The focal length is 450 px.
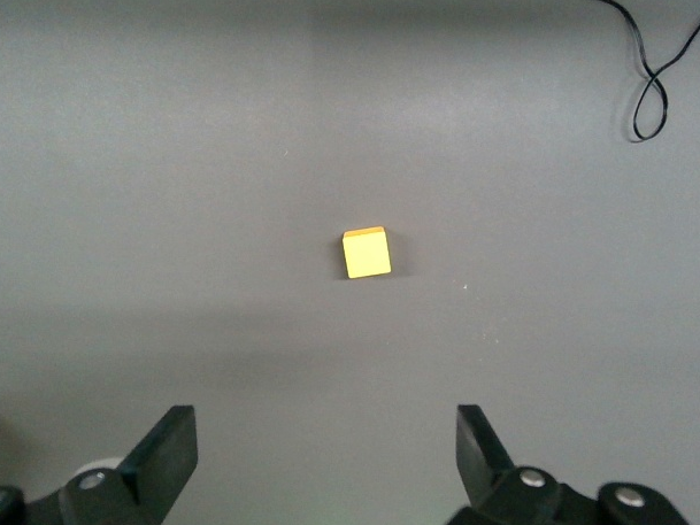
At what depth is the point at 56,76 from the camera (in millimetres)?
538

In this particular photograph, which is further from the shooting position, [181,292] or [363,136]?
[181,292]

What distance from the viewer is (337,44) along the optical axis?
20.66 inches

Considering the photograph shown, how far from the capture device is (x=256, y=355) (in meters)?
0.601

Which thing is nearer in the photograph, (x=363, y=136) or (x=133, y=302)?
(x=363, y=136)

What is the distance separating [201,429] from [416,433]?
0.302 meters

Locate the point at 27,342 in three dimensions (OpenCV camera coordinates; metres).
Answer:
(-0.446, 0.111, 0.605)

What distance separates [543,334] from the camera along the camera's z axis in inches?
23.12

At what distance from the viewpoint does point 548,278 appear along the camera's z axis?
57.3 centimetres

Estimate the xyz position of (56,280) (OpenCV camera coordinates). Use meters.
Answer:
(-0.392, 0.025, 0.587)

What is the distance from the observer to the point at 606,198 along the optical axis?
0.552 m

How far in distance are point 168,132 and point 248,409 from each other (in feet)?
1.253

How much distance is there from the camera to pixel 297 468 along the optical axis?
63.2 cm

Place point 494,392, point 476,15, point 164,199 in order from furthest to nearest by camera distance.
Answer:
point 494,392 > point 164,199 > point 476,15

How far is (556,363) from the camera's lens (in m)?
0.595

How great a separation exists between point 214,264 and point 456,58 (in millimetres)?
393

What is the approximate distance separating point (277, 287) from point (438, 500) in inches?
15.18

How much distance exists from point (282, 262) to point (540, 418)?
413 mm

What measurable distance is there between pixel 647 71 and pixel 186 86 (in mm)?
549

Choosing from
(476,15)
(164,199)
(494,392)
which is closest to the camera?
(476,15)

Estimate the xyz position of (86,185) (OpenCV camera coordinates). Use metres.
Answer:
(-0.337, -0.098, 0.562)

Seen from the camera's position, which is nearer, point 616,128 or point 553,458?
point 616,128

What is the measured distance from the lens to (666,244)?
1.843 feet
